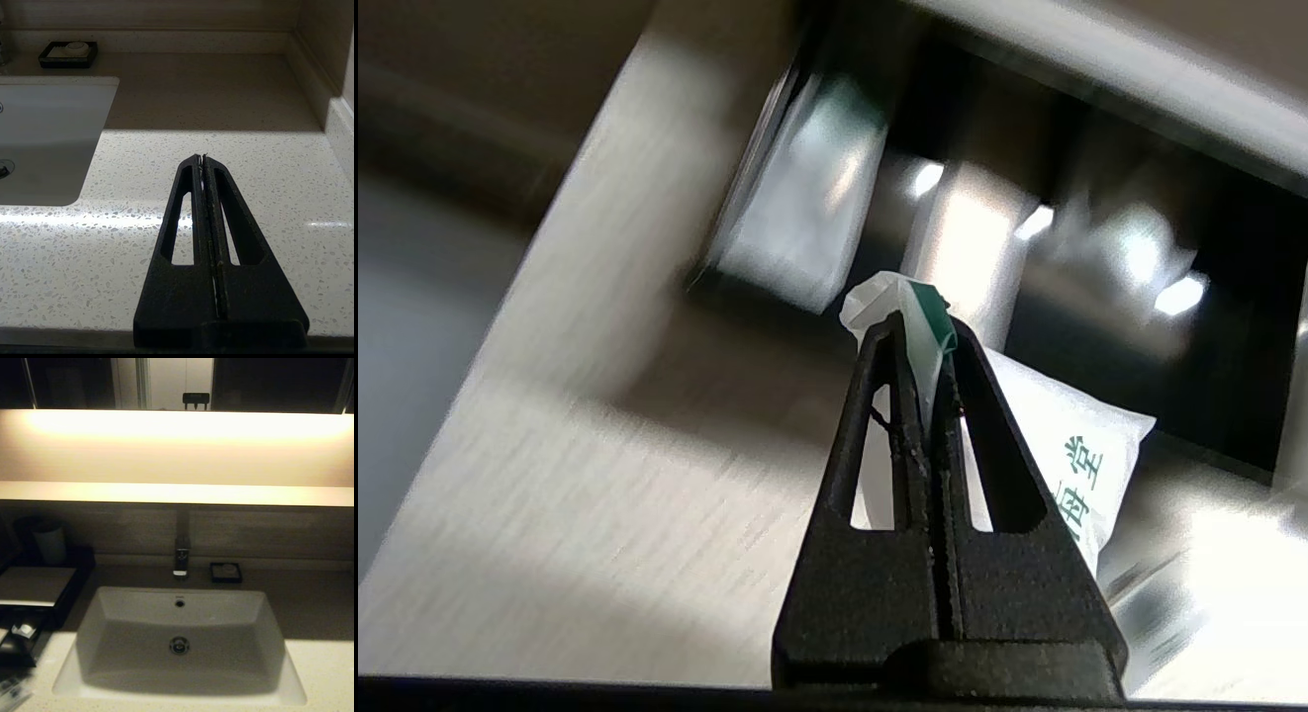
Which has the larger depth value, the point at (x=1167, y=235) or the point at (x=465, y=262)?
point at (x=465, y=262)

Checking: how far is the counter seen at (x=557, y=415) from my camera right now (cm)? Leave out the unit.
23.0

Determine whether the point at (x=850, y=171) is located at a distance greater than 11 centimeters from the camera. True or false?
True

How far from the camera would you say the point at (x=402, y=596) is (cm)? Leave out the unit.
21.6

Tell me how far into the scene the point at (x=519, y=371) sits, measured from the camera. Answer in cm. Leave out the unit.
23.2

